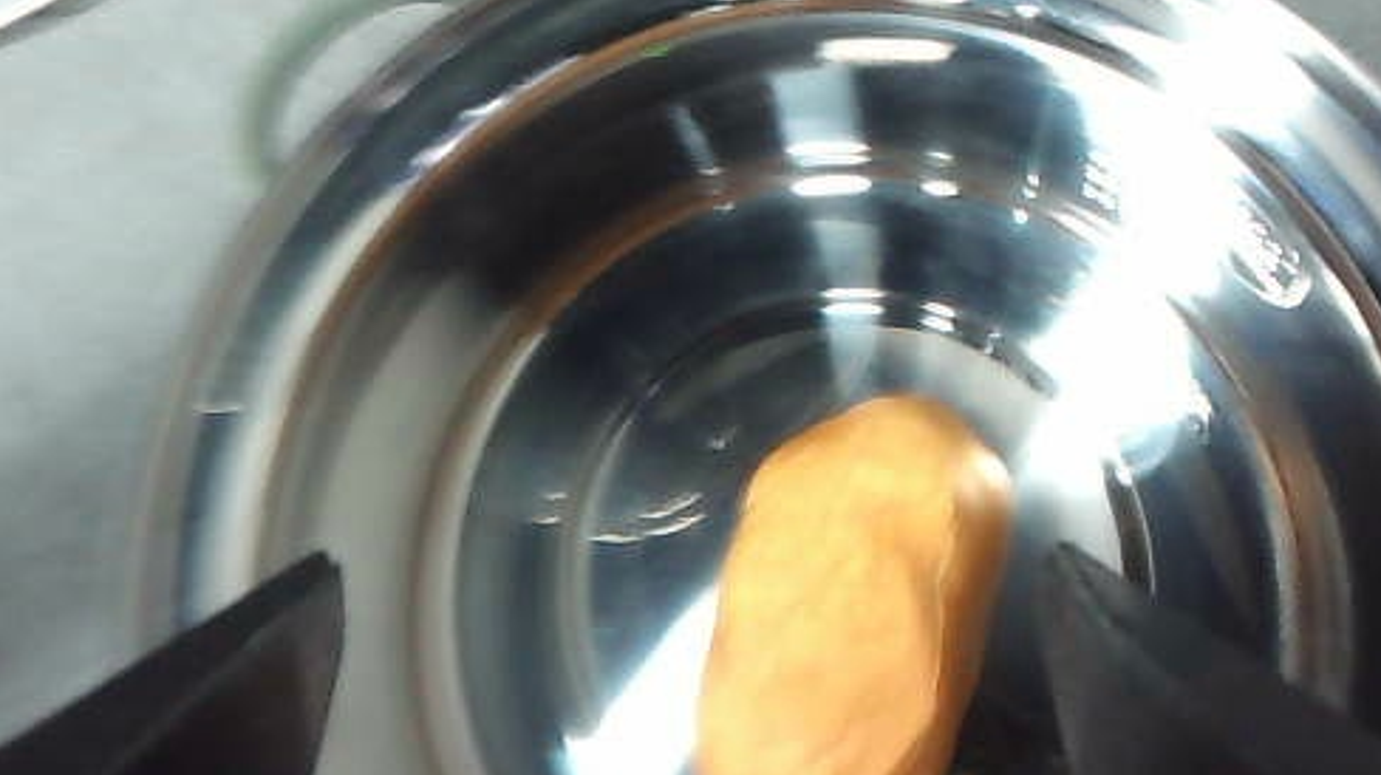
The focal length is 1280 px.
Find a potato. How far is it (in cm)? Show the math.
Pixel: (858, 578)
Edge pixels: (720, 604), (979, 663)
Size in pixels = sqrt((979 - 720)^2 + (663 - 604)^2) = 266 px
Real size: about 4.9 cm
Depth = focal length * real size / size in pixels = 1280 * 4.9 / 266 = 23.6 cm
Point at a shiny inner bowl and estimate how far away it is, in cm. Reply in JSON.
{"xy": [785, 159], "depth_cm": 29.0}
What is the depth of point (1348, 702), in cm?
21.9
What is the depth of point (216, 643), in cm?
10.3
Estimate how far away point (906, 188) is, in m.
0.286
